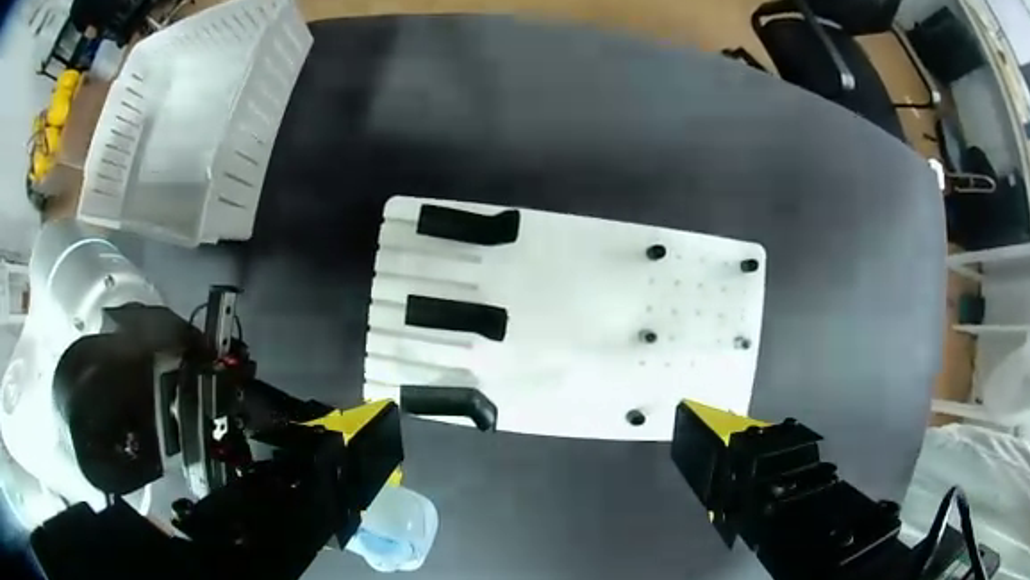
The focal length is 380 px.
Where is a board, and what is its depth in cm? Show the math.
Location: (572, 327)
Edge pixels: (549, 435), (578, 217)
Apparent span = sqrt((578 - 549)**2 + (435 - 217)**2) = 220 px
Actual span ~ 15.7 cm
Distance = focal length * actual span / apparent span = 380 * 15.7 / 220 = 27.1 cm
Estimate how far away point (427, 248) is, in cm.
25.7
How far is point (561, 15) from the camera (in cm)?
107.6
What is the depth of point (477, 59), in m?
0.28
